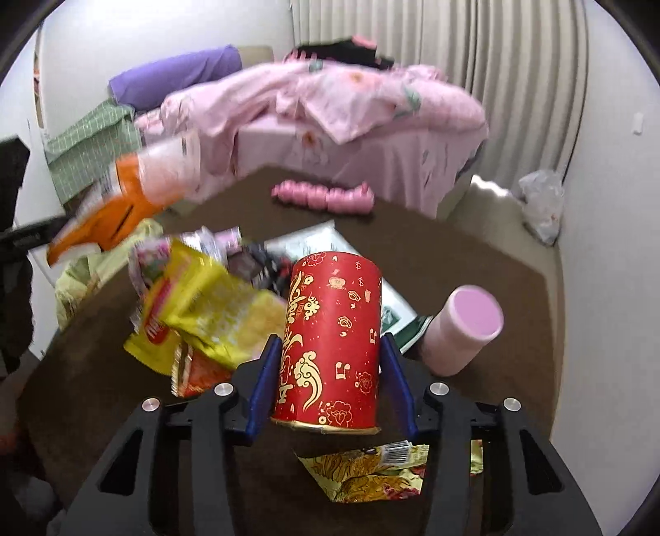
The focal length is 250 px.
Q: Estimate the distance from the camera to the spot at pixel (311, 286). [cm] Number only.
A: 11.7
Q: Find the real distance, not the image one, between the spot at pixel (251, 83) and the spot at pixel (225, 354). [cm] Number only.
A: 68.5
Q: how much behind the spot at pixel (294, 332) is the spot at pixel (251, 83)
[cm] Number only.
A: 40.1
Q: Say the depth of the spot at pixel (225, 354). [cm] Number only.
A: 13.9
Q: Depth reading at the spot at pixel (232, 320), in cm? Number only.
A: 14.8
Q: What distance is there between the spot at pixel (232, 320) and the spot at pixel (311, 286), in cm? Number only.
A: 6.4
